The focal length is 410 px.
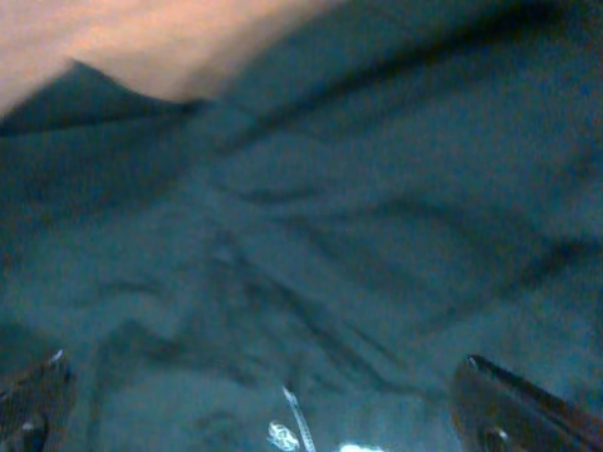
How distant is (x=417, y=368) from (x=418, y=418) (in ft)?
0.113

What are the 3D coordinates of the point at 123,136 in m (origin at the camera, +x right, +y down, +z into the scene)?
(-0.147, -0.074, 0.323)

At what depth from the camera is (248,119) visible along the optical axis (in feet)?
1.035

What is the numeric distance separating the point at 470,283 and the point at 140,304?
9.93 inches

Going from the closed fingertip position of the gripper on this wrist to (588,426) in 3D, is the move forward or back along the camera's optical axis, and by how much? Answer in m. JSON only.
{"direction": "back", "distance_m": 0.029}

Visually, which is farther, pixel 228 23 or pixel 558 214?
pixel 228 23

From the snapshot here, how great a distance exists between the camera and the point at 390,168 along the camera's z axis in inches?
12.48

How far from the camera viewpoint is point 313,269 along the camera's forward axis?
0.315 meters

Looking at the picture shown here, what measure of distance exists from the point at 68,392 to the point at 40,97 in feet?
1.113

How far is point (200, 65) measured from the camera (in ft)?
1.129

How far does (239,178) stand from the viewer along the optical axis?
31.7 centimetres

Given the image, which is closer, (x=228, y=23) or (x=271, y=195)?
(x=271, y=195)

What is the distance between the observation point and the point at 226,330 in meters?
0.311

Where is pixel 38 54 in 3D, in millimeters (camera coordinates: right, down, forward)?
(-239, -156, 345)

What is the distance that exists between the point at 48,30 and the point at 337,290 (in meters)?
0.346

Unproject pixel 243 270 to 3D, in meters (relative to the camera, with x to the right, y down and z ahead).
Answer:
(-0.046, 0.035, 0.316)

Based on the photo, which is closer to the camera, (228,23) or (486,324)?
(486,324)

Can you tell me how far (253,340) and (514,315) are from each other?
19.0cm

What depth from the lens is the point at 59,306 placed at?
1.016 ft

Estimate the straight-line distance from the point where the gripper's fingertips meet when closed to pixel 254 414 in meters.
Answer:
0.235

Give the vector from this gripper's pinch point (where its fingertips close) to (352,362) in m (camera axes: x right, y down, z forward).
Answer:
(0.046, 0.066, 0.211)

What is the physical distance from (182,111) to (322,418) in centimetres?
26.4

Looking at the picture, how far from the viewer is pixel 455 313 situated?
310 millimetres

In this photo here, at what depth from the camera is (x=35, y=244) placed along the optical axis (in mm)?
311

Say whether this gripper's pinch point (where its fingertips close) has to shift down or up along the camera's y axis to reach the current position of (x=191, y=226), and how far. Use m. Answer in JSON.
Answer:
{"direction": "up", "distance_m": 0.034}
